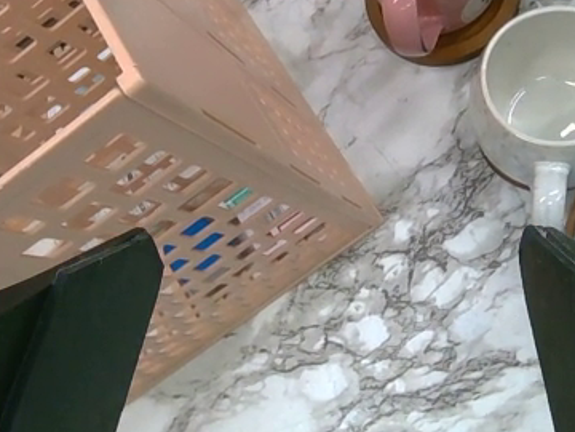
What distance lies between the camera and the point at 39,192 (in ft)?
0.63

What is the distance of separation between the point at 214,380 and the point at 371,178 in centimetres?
17.4

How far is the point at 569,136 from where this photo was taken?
36.7cm

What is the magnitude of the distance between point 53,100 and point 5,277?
9.3 cm

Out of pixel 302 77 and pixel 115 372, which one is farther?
pixel 302 77

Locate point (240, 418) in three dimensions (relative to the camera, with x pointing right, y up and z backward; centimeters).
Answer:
(-3.0, -13.4, -43.6)

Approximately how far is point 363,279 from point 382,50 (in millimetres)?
161

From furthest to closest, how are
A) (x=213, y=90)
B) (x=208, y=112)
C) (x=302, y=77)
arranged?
(x=302, y=77) > (x=213, y=90) > (x=208, y=112)

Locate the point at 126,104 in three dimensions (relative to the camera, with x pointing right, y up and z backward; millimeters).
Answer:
(-43, 30, -175)

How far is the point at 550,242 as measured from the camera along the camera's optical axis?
0.13 m

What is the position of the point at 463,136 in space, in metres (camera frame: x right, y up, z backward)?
(0.118, 0.053, -0.405)

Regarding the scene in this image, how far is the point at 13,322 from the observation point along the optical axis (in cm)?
9.7

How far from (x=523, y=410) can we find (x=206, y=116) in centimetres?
27.8

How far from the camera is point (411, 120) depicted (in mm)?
420

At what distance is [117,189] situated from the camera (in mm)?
213

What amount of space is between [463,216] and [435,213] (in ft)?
0.06

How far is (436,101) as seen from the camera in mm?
415

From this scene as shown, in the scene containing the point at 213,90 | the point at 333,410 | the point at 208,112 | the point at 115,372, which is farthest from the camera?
the point at 333,410

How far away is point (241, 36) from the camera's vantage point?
1.255 feet

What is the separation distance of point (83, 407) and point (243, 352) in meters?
0.33

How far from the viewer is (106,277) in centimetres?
12.6

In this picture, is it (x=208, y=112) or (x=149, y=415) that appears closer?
(x=208, y=112)

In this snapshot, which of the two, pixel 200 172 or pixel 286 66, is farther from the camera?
pixel 286 66
